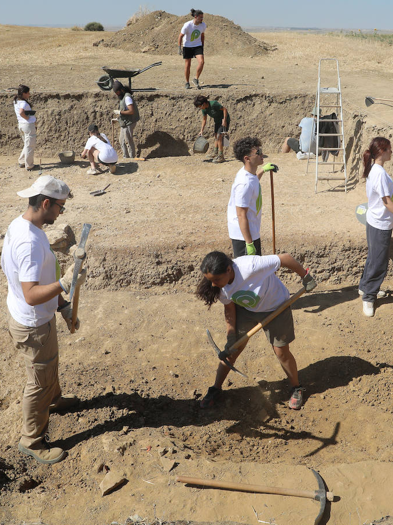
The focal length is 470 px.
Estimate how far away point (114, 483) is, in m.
3.457
